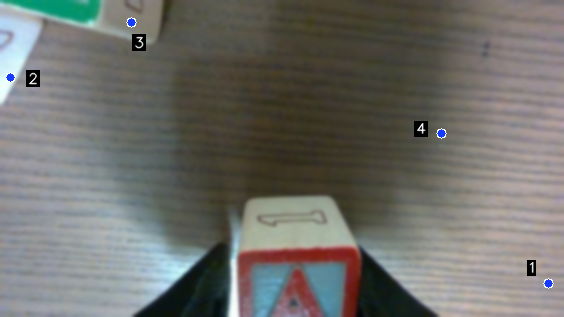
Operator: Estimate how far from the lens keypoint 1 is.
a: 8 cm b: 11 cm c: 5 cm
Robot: b
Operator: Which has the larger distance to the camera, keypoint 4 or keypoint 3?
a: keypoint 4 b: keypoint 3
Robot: a
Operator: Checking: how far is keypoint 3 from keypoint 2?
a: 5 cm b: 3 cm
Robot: a
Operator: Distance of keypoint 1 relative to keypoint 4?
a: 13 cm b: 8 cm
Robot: b
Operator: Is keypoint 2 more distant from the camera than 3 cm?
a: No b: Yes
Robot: b
